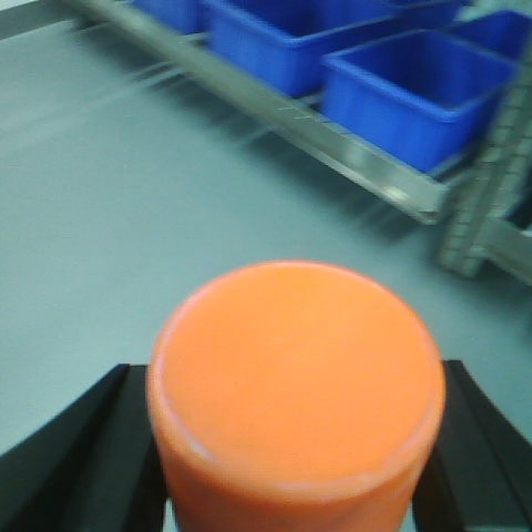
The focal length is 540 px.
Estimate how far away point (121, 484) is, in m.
0.089
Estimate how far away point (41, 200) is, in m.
1.688
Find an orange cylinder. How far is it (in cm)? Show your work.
Pixel: (295, 367)
Edge pixels: (147, 396), (444, 396)
Span in the image = 444 - 147 = 297 px
Real span ≈ 4.8 cm
Distance from the camera = focal length * real span / span in the image = 540 * 4.8 / 297 = 8.7 cm
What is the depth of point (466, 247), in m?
1.338
